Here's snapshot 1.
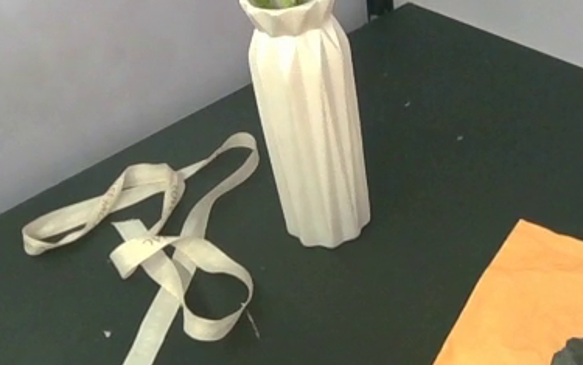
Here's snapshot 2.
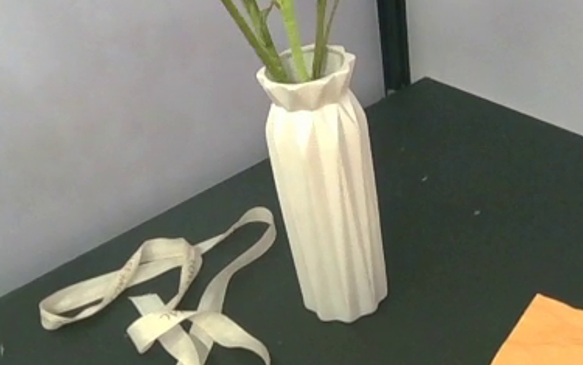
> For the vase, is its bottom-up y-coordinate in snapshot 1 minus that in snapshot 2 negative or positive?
positive
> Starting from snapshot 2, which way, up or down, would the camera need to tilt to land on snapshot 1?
down
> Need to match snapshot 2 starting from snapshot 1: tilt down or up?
up
